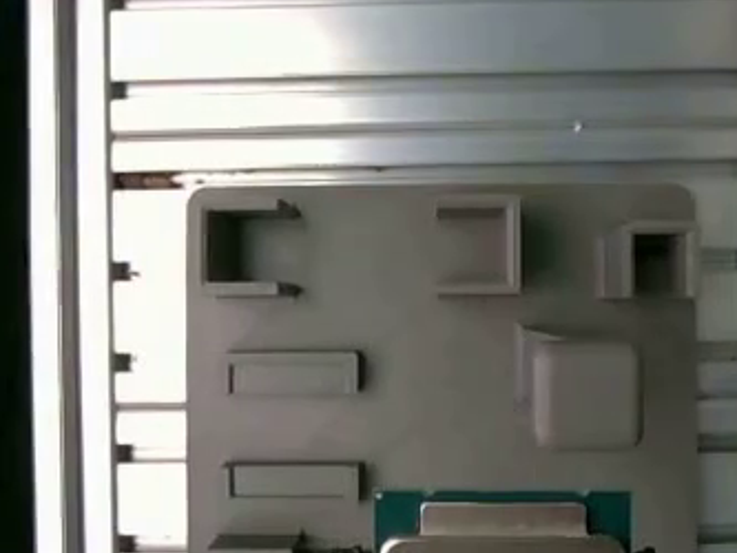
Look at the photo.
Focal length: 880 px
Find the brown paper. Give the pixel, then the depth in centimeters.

no brown paper in this image

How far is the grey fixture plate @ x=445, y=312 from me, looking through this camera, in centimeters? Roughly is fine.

37 centimeters

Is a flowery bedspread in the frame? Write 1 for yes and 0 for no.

0

